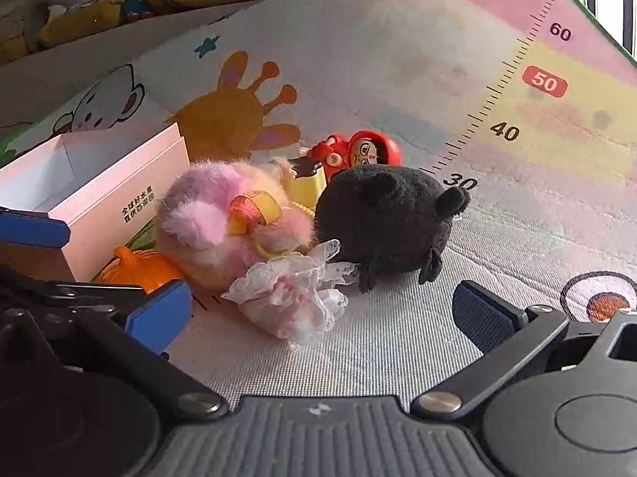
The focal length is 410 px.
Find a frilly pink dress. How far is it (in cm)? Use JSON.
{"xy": [293, 299], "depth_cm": 19.8}
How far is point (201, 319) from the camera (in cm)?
23.4
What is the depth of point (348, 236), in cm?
23.1
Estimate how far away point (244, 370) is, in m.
0.195
